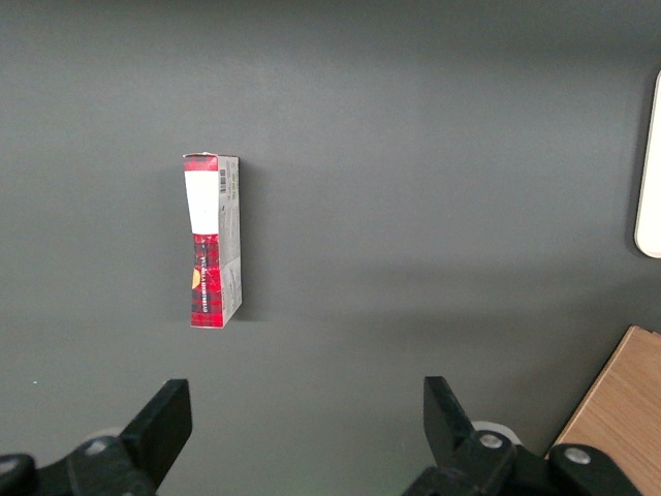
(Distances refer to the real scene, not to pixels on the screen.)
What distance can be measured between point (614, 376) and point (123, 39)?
0.791 m

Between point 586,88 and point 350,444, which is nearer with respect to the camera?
point 586,88

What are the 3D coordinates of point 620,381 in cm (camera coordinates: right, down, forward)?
(39.7, 17.8, 55.1)

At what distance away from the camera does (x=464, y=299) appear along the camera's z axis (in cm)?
56.8

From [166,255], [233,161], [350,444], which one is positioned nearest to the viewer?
[233,161]

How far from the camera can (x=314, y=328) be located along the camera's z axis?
1.896 ft

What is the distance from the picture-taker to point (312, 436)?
0.617 m

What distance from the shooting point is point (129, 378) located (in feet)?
1.946

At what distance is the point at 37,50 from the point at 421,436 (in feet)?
2.560

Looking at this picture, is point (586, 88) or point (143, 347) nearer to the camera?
point (586, 88)

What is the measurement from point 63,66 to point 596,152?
2.267 ft

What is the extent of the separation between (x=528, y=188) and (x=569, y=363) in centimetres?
27.0

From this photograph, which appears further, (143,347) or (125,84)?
(143,347)

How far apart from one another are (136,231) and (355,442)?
17.67 inches

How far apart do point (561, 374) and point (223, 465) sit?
53.6 cm

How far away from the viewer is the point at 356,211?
0.541 m

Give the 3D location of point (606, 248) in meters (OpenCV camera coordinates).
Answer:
(0.379, -0.007, 0.551)

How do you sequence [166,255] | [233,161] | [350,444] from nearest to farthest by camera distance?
[233,161]
[166,255]
[350,444]

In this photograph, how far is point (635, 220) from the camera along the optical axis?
0.542 metres

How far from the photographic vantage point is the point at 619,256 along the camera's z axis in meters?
0.554

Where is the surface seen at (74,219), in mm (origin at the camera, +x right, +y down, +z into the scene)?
(-350, -46, 540)

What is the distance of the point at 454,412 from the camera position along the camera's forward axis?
11.3 cm

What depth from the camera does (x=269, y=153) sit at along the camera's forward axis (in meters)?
0.522
